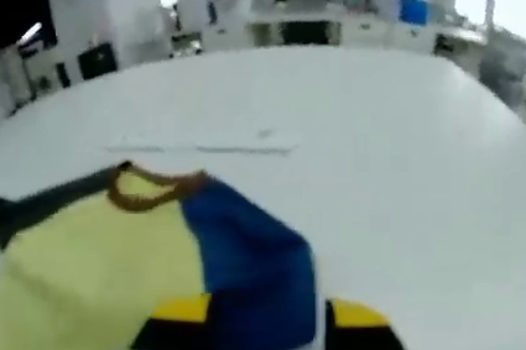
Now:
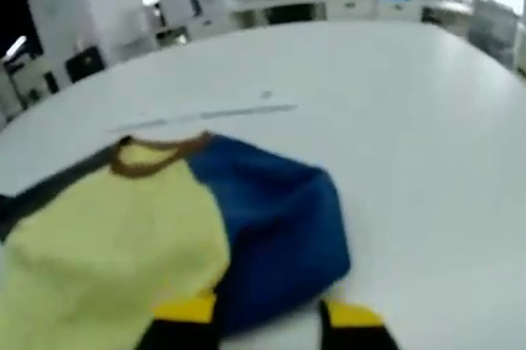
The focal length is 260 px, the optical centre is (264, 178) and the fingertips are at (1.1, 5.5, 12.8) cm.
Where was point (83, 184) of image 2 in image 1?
[81, 206]
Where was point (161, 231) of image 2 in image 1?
[148, 273]
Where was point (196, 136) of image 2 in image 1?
[192, 175]
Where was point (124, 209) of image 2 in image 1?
[116, 243]
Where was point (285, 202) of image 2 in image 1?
[264, 267]
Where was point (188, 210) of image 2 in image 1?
[175, 256]
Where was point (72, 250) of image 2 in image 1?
[67, 276]
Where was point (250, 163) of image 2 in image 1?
[238, 217]
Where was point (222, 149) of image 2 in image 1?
[214, 194]
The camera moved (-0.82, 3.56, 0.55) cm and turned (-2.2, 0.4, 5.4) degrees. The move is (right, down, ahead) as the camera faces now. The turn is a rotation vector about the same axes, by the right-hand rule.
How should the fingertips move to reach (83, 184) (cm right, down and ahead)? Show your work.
In image 1: (81, 206)
Lens distortion: too large to triangulate
Estimated depth: about 24.5 cm
Right of the camera: about -20.6 cm
Down from the camera: about 0.8 cm
Offset = (right, down, depth) - fingertips = (-20.6, 0.8, 24.5) - (1.1, 5.5, 12.8) = (-21.7, -4.7, 11.7) cm
Is that point where the fingertips would close? no
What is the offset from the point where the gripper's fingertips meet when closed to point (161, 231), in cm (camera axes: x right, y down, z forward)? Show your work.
In image 1: (148, 273)
Lens distortion: too large to triangulate
Estimated depth: about 16.7 cm
Right of the camera: about -7.1 cm
Down from the camera: about 3.7 cm
Offset = (right, down, depth) - fingertips = (-7.1, 3.7, 16.7) - (1.1, 5.5, 12.8) = (-8.2, -1.8, 3.9) cm
Is that point where the fingertips would close? no
